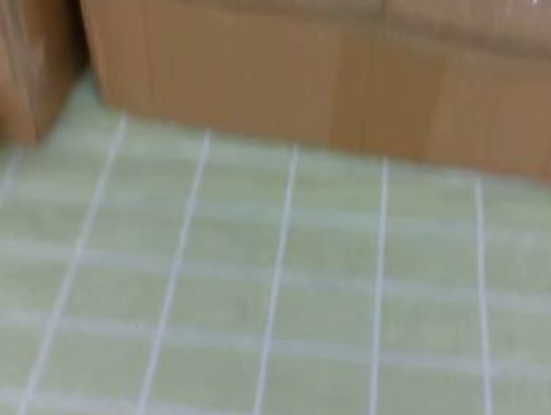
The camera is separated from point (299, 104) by 49 cm.
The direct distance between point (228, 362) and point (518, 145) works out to 18 cm.
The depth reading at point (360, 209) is 49 cm.
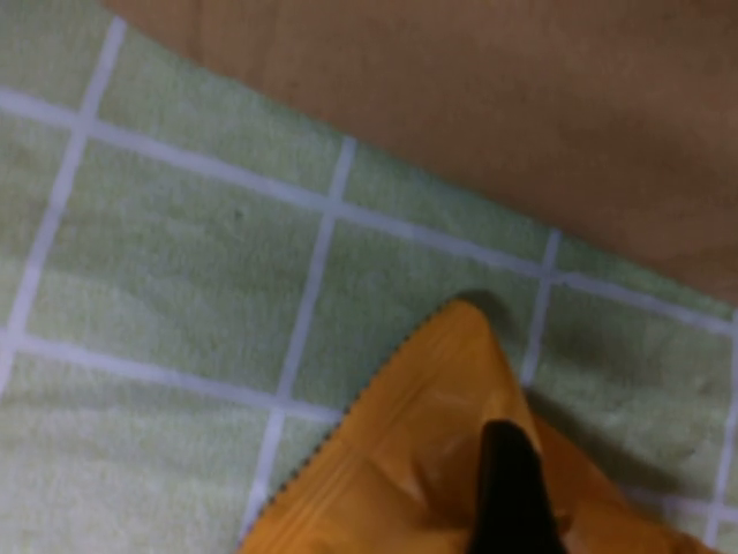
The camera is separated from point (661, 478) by 16 cm.
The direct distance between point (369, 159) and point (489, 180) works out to 3 cm.
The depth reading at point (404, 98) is 13 cm.
